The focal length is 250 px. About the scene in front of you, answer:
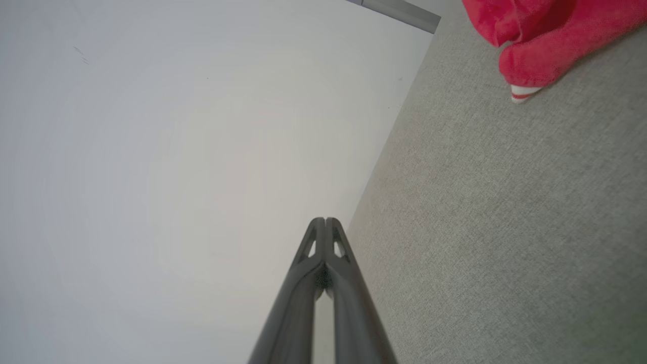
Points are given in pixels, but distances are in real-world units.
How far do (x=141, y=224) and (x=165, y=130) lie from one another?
11.97 inches

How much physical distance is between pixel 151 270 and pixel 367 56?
0.887m

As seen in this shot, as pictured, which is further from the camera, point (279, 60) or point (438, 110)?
point (279, 60)

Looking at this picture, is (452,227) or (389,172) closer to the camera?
(452,227)

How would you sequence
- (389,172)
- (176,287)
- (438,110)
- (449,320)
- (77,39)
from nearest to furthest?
(449,320)
(438,110)
(389,172)
(77,39)
(176,287)

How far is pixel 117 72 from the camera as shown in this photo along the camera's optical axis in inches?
20.88

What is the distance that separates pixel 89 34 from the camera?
1.602 ft

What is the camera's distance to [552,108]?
145mm

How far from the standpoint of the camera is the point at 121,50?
1.680 feet

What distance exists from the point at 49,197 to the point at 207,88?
0.487m

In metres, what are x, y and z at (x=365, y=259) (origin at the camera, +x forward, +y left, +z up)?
(0.346, -0.058, -0.082)

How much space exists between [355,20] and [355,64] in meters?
0.084

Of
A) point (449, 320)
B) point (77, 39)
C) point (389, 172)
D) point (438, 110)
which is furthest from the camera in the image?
point (77, 39)

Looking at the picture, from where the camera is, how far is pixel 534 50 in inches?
5.62

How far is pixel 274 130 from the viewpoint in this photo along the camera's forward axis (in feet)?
2.060

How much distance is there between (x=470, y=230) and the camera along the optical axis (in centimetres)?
18.4

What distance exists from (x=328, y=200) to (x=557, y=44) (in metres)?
0.622

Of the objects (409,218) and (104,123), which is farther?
(104,123)

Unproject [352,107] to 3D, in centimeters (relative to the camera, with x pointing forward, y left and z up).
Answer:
(61.3, -7.0, 22.7)

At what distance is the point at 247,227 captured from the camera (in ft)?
2.480

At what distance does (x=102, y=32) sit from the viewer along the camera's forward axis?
491 millimetres

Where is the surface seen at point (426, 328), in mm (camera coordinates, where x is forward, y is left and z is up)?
(205, -86, -106)

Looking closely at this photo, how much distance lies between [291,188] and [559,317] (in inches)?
24.87
